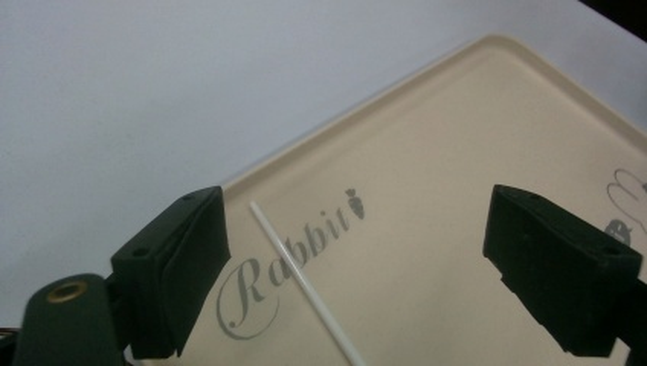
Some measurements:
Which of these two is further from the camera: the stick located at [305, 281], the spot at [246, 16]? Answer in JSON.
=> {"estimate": "spot at [246, 16]"}
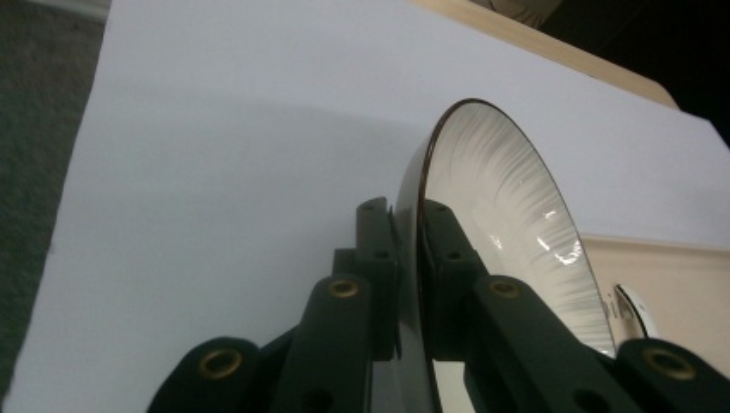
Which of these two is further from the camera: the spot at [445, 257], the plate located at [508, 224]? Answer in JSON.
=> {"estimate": "plate located at [508, 224]"}
